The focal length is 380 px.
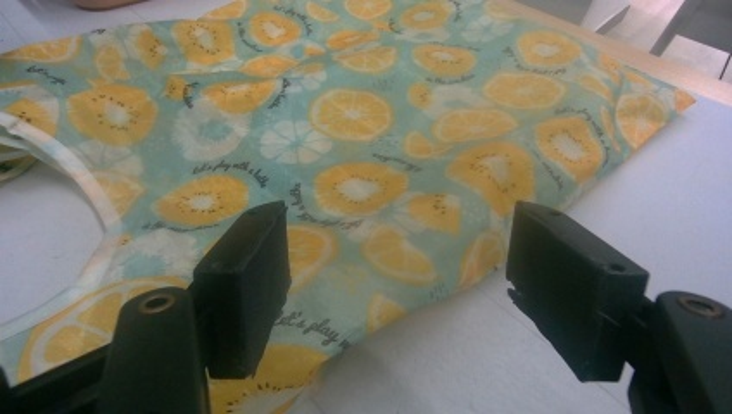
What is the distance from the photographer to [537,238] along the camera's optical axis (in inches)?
3.49

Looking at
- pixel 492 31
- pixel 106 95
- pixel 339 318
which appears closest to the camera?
pixel 339 318

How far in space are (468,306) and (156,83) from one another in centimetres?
23.4

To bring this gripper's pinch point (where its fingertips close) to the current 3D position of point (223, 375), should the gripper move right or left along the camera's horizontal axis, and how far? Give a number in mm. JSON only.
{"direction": "left", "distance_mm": 36}

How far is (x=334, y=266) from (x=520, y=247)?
0.06m

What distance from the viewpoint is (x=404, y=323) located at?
0.17 metres

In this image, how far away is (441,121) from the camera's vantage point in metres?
0.23

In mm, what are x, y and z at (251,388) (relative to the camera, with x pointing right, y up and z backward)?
(-34, -54, -111)

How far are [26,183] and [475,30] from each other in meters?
0.33

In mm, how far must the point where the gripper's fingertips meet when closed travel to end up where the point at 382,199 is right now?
66

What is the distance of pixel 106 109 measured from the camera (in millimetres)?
222

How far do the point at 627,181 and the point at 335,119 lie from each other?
19.6cm

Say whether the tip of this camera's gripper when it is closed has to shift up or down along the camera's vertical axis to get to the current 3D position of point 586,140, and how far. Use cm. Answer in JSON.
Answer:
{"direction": "up", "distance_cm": 4.4}

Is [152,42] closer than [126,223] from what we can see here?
No

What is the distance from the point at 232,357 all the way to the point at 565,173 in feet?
0.60

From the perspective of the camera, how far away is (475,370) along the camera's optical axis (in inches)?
6.46

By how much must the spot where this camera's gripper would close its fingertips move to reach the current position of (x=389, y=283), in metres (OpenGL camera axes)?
(-0.001, -0.020, -0.016)

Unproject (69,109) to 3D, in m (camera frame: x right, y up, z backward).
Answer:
(-0.168, 0.055, -0.212)

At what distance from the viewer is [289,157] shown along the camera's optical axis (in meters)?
0.21

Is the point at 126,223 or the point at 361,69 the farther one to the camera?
the point at 361,69

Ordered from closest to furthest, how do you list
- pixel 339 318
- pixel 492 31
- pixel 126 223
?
pixel 339 318, pixel 126 223, pixel 492 31

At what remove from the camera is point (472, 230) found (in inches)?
5.94

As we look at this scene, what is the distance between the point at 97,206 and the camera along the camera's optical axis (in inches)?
7.57

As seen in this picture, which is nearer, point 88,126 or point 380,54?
point 88,126

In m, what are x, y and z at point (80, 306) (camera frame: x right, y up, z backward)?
(-0.098, -0.034, -0.128)

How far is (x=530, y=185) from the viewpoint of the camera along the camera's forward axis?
18.1 cm

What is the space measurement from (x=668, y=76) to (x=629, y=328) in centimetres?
42.0
